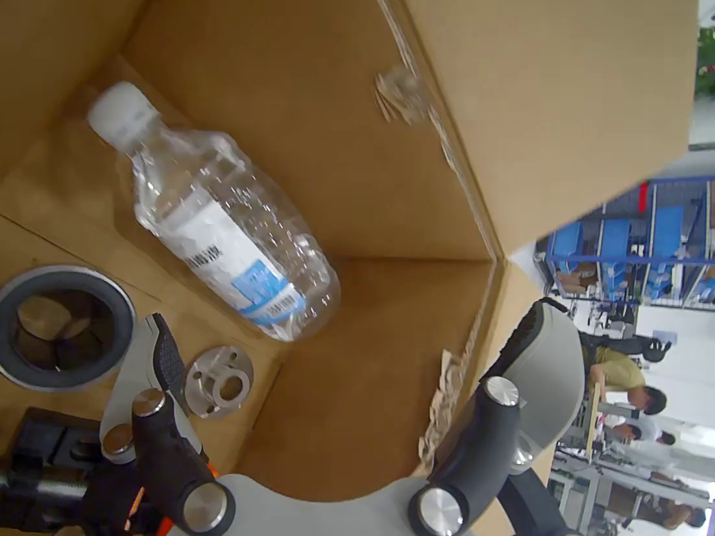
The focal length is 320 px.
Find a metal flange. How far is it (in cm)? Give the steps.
Pixel: (218, 382)
Endpoints: (218, 346), (218, 418)
Apparent span = 418 - 346 = 72 px
True span ~ 5.2 cm
Distance from the camera = focal length * true span / apparent span = 320 * 5.2 / 72 = 23.1 cm
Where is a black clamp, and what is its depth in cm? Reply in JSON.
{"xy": [37, 462], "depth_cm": 16.3}
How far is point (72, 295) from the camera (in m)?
0.185
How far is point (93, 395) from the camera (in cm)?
19.6
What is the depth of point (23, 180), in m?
0.162
